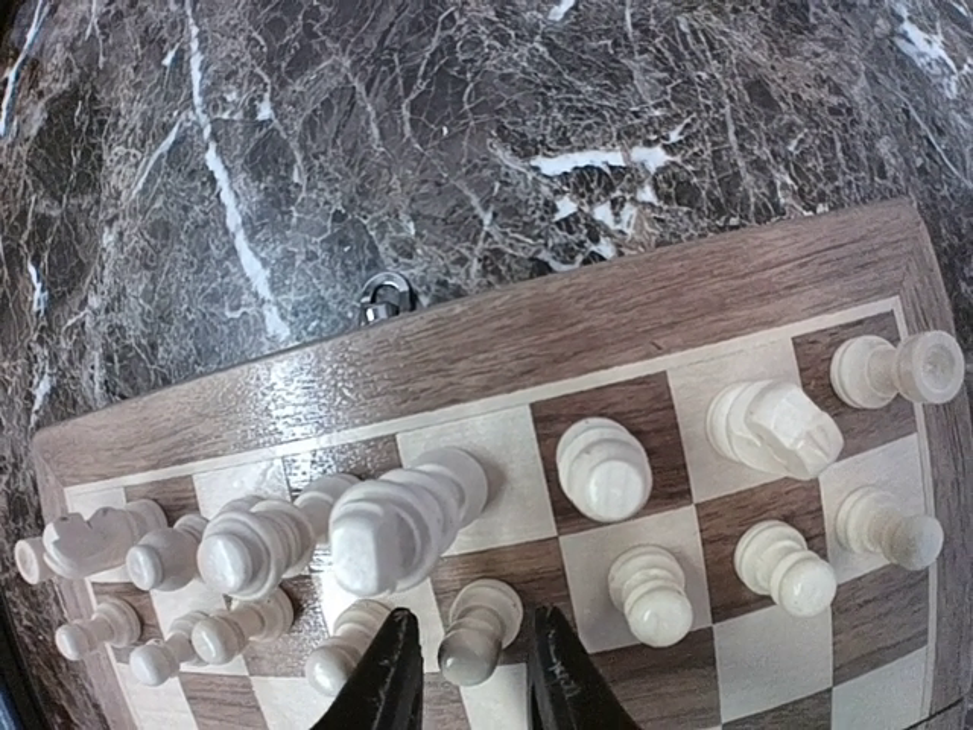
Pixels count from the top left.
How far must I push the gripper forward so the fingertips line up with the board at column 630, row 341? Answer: 3.8 centimetres
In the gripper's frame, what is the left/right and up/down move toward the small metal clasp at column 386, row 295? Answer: 2.5 centimetres to the left; 4.3 centimetres up
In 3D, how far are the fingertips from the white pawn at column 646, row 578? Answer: 3.5 centimetres
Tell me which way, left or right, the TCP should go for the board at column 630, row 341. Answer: right
